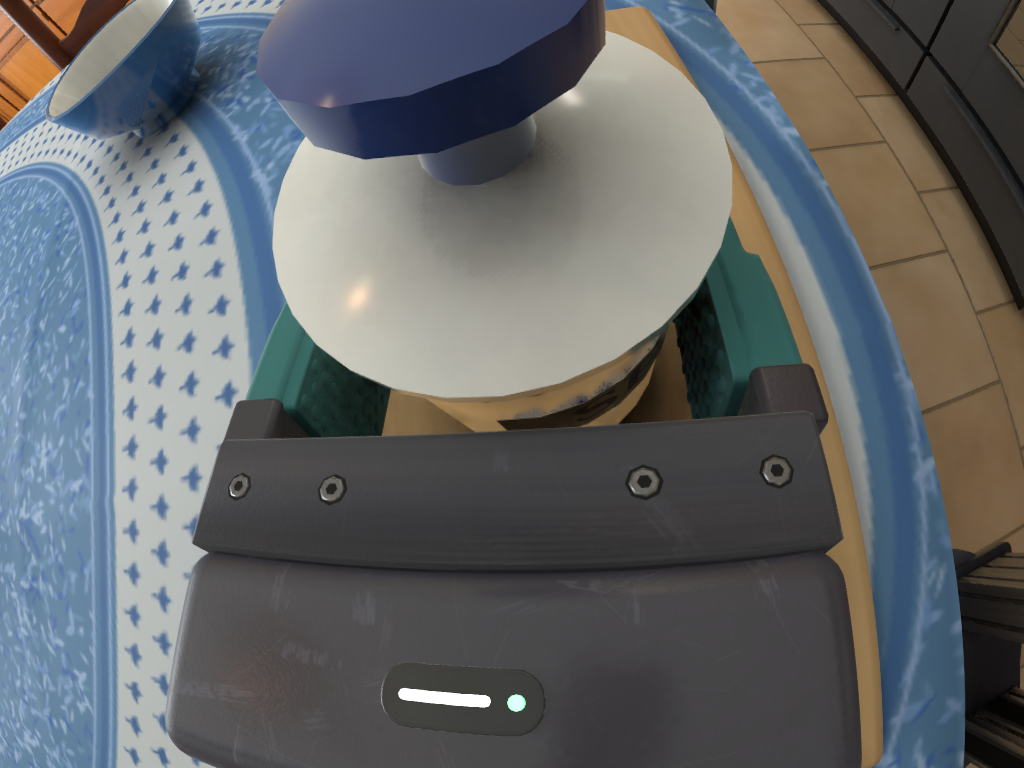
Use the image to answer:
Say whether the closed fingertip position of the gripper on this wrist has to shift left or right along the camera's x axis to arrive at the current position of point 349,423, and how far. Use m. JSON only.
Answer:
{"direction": "left", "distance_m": 0.039}

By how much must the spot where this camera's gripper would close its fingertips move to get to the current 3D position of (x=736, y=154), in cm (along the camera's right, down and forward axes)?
(9.2, -6.7, 6.0)

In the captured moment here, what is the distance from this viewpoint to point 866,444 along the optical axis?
15.1 cm

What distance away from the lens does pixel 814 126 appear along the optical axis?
101.0 cm

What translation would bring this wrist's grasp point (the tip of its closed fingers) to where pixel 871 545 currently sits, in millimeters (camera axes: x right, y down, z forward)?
(123, 86, 14)

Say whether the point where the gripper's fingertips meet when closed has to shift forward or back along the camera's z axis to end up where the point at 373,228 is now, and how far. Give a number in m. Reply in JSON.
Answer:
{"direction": "back", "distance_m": 0.057}

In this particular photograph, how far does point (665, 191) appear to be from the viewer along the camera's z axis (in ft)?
0.21

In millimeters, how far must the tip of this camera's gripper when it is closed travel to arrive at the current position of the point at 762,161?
135

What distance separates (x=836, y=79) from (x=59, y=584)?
67.53 inches

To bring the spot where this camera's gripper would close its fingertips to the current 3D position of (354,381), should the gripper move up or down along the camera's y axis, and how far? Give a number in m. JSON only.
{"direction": "down", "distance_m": 0.029}

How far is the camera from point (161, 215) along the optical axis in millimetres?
246

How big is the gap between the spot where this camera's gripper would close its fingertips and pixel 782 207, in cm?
12.5

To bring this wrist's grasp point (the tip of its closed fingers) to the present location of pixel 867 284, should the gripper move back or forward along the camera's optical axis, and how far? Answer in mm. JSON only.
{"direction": "forward", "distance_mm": 37}

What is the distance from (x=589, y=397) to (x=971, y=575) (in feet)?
2.67

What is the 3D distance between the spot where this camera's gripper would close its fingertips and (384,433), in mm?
75

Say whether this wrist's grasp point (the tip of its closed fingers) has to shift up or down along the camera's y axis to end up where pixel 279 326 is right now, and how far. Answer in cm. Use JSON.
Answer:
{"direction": "down", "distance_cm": 1.8}

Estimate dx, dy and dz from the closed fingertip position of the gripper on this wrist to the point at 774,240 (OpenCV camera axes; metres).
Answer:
(0.099, -0.026, 0.048)

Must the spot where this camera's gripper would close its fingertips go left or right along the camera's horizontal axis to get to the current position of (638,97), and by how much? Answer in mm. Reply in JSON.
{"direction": "right", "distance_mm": 17}

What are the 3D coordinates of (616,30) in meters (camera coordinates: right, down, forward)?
(0.049, -0.165, 0.197)

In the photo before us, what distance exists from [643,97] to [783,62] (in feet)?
4.91
